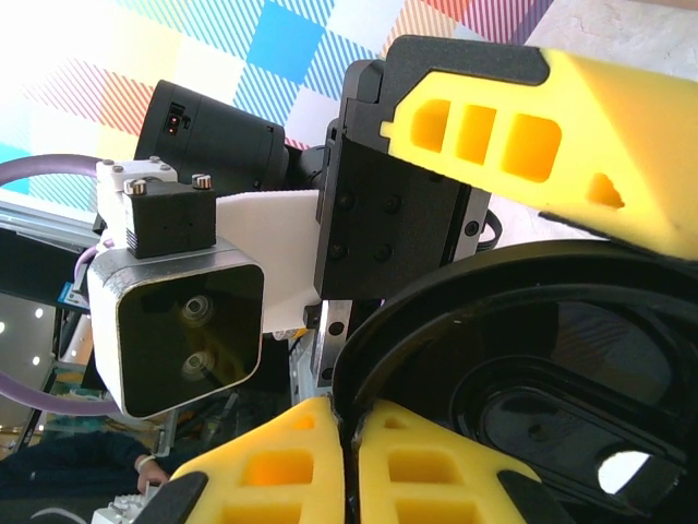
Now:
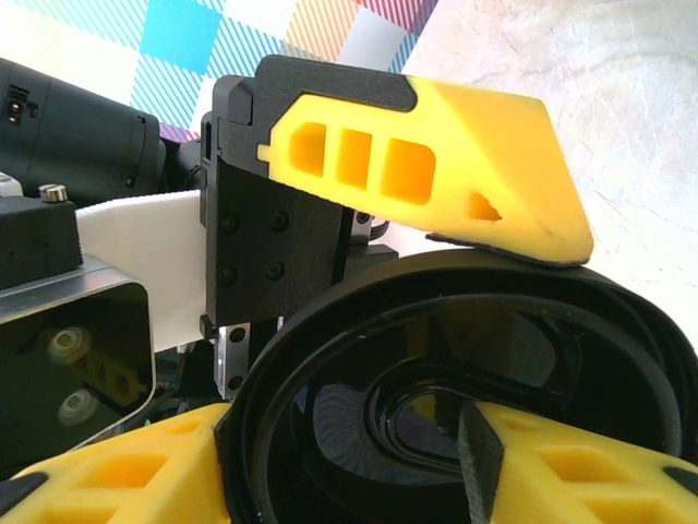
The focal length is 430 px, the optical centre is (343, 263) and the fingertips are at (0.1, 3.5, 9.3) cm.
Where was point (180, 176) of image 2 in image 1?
[300, 180]
